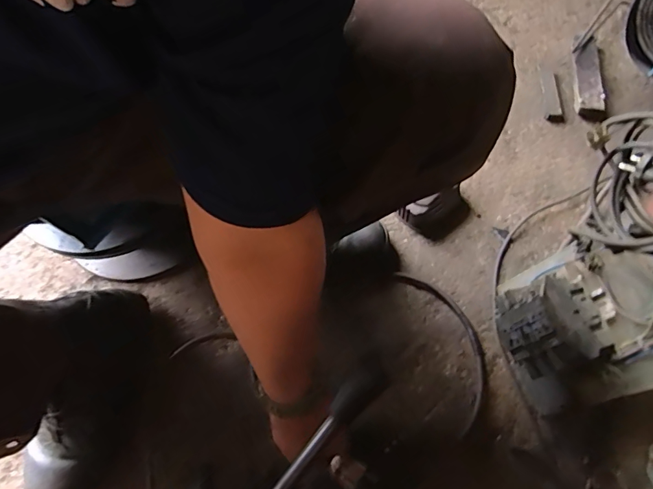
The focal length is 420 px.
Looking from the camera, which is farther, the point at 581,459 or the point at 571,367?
the point at 581,459

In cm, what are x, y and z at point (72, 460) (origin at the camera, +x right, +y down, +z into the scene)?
(-31.2, 26.9, 55.6)

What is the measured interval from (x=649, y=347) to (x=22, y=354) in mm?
703

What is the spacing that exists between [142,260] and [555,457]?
0.675m

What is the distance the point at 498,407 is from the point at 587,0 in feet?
2.797

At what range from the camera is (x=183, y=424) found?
1.938ft

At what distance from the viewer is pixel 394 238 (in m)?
0.694

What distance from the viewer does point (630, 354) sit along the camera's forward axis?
466 mm

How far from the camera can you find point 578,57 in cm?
76.9

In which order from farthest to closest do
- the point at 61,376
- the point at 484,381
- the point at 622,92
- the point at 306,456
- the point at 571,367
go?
the point at 622,92 → the point at 484,381 → the point at 61,376 → the point at 571,367 → the point at 306,456

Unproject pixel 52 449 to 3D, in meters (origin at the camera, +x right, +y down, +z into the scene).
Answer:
(-0.339, 0.255, 0.561)

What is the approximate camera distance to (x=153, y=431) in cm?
56.4

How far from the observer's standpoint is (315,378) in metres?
0.461

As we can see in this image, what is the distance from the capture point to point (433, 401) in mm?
591

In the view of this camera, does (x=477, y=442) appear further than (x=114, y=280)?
No

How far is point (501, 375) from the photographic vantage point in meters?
0.592

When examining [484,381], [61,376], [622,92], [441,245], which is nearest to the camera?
[61,376]

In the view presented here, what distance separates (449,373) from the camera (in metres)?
0.603

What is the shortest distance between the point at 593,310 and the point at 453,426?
24.1cm

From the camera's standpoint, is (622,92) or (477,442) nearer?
(477,442)

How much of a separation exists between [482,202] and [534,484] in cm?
42.3

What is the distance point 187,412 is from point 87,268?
0.293 metres

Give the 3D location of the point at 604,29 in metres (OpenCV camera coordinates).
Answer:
(0.570, -0.441, 0.823)
